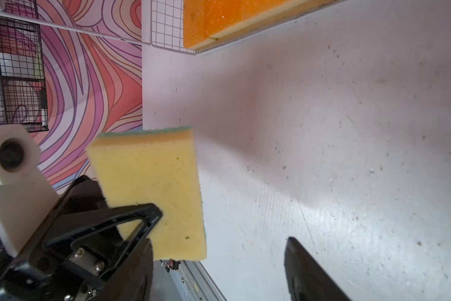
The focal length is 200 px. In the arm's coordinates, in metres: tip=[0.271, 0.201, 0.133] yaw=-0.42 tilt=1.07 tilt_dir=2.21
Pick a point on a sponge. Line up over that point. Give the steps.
Sponge: at (143, 163)
Where the gripper would land: (342, 199)
Gap right in the image ≈ -0.060 m
Gap up in the image ≈ 0.031 m
Image right, in the arm's axes = (cos(yaw), sin(yaw)) = (cos(-0.42), sin(-0.42)) = (0.913, -0.408)
Image up, in the arm's axes = (-sin(yaw), cos(yaw)) = (0.408, 0.913)
Move = gap right * image right + gap up * image up = -0.060 * (0.913, -0.408) + 0.031 * (0.408, 0.913) = (-0.042, 0.053) m
Goal = tip + move = (0.271, 0.201) + (-0.042, 0.053) = (0.229, 0.254) m
Length of the move = sqrt((-0.042)^2 + 0.053^2) = 0.068 m
Lined up before the move (within 0.02 m)? 0.068 >= 0.02, so no
